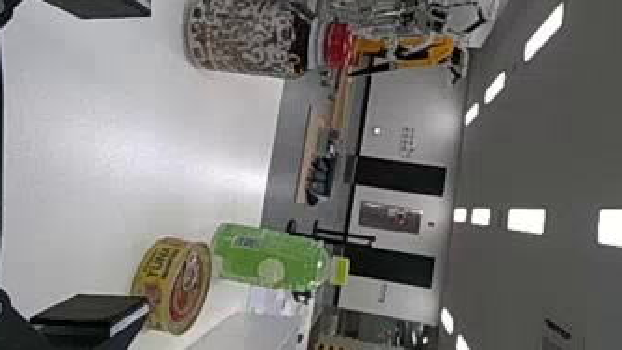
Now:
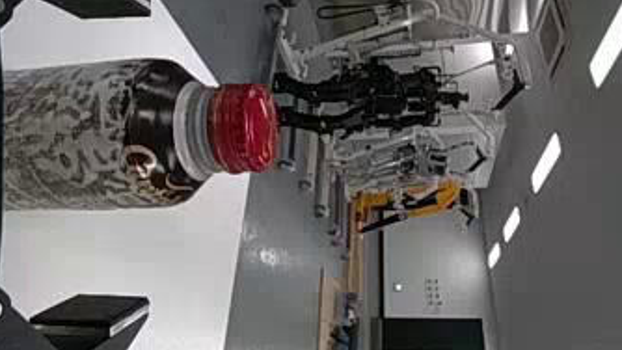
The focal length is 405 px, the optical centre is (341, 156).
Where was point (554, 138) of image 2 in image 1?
[558, 9]
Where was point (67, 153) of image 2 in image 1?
[259, 52]
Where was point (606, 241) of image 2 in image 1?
[573, 115]
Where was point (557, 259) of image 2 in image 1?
[526, 125]
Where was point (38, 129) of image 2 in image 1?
[245, 39]
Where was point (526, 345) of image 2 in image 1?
[480, 192]
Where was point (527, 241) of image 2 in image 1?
[505, 105]
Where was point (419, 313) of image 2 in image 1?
[392, 156]
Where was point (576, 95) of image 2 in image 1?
out of view
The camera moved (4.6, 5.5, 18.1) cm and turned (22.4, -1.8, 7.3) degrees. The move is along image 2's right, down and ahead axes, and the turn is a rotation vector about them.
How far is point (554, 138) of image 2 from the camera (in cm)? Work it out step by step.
Same point in image 1: (558, 9)
Lens distortion: small
Corrected for the turn = (558, 9) rotated by (-22.4, 1.8, -7.3) degrees = (549, 147)
Parallax in y = 147 - 138 = 9 px, too small to triangulate
Depth by eye: about 509.3 cm
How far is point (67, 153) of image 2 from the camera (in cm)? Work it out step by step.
Same point in image 1: (259, 52)
Lens distortion: small
Corrected for the turn = (259, 52) rotated by (-22.4, 1.8, -7.3) degrees = (271, 223)
Parallax in x = 271 - 67 = 204 px
Pixels from centre = 271 - 341 = -70 px
Depth = (focal length * move right - pixels from centre * move ahead) / parallax = (405 * 4.6 - (-70) * 18.1) / 204 = (1863 - (-1267)) / 204 = 3130 / 204 = 15.3 cm
